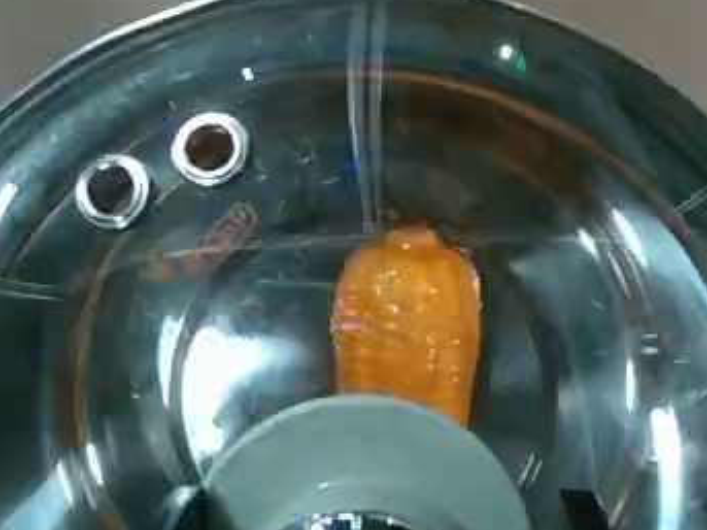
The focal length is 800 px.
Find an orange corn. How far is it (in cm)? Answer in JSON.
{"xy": [407, 322], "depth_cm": 24.2}
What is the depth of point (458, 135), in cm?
21.5
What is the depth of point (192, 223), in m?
0.224
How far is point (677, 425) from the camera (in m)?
0.220
